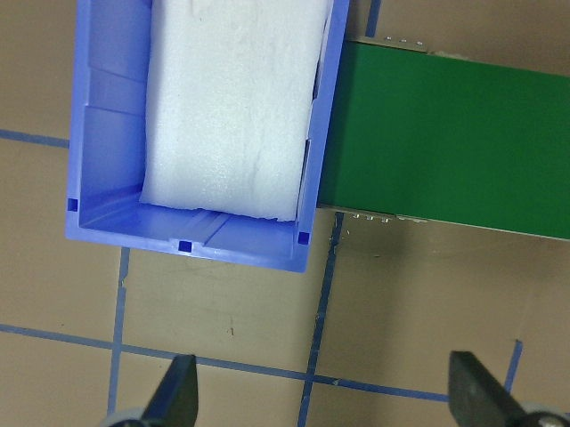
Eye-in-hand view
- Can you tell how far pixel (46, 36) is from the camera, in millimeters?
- Approximately 443 millimeters.
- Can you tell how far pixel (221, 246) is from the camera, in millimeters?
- Approximately 343 millimeters.
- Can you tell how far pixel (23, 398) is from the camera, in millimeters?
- Approximately 526 millimeters.
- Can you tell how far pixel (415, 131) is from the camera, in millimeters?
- Approximately 381 millimeters.
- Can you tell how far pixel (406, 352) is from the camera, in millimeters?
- Approximately 498 millimeters.
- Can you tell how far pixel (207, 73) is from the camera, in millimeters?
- Approximately 414 millimeters.
